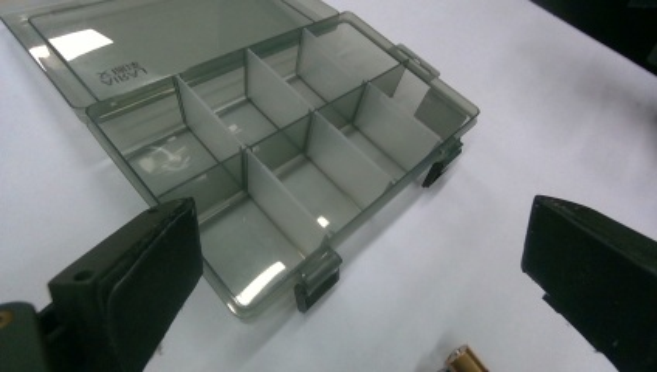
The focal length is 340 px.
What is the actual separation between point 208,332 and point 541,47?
436 millimetres

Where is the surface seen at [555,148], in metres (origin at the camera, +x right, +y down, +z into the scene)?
(0.197, -0.033, 0.290)

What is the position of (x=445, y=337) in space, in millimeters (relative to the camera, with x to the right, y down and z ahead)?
(64, 83, 184)

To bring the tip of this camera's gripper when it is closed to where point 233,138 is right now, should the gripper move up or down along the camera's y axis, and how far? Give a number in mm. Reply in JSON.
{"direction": "up", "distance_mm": 32}

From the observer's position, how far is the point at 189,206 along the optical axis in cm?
8.3

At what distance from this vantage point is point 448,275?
8.05 inches

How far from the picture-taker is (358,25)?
10.16 inches

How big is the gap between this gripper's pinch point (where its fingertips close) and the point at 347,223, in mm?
47

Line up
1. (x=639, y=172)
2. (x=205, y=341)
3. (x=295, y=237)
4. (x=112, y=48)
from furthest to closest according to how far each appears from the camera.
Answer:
(x=639, y=172)
(x=112, y=48)
(x=295, y=237)
(x=205, y=341)

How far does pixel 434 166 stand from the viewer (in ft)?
0.702

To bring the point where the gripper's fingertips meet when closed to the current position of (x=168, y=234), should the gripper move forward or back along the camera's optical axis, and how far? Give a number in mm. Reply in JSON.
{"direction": "back", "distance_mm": 41}

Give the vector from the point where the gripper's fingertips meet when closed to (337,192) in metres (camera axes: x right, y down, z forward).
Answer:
(-0.004, -0.003, 0.104)

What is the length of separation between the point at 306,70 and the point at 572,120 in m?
0.259

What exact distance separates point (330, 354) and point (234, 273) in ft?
0.209

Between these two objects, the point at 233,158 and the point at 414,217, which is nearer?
the point at 233,158

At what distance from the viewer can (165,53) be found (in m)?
0.251

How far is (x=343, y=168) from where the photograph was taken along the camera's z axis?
0.203 m

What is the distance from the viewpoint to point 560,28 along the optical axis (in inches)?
16.28

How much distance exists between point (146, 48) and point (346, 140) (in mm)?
176

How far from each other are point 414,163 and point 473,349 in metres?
0.116

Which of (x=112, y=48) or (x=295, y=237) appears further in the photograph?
(x=112, y=48)

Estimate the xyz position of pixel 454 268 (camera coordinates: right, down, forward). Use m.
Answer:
(0.078, 0.051, 0.208)

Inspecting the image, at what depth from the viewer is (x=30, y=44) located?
0.754ft

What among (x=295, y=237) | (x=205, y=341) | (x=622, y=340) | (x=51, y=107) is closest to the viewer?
(x=622, y=340)

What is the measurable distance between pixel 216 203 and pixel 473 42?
31.6 centimetres

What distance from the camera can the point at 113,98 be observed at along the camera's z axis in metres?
0.169
